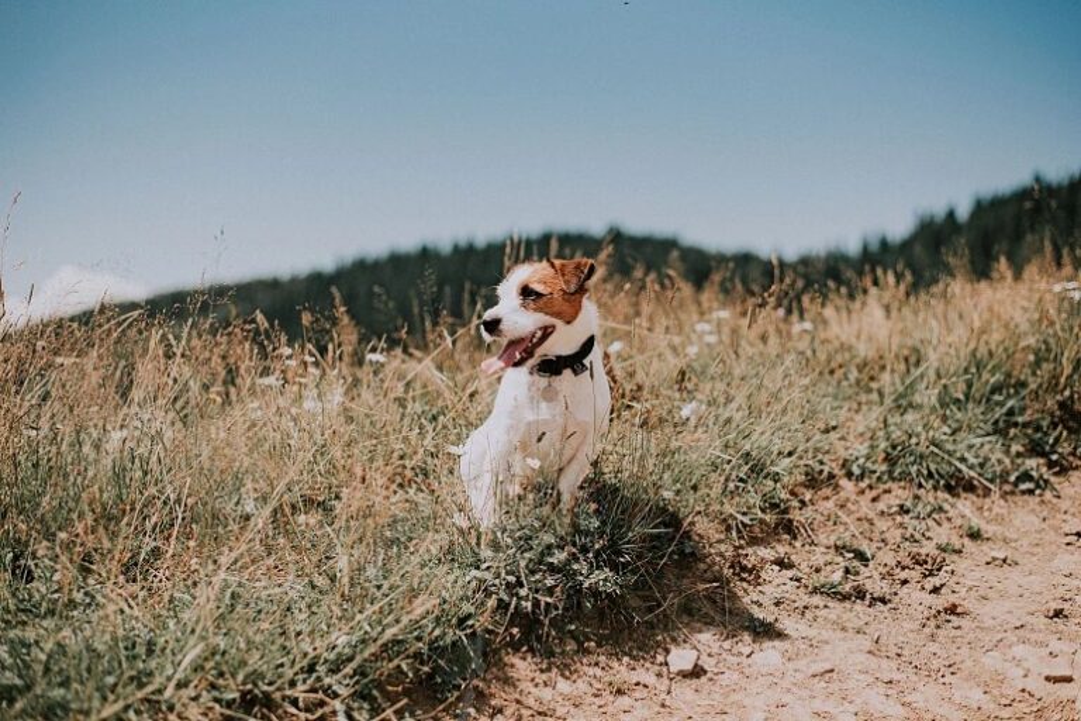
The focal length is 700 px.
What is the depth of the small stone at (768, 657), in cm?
293.8
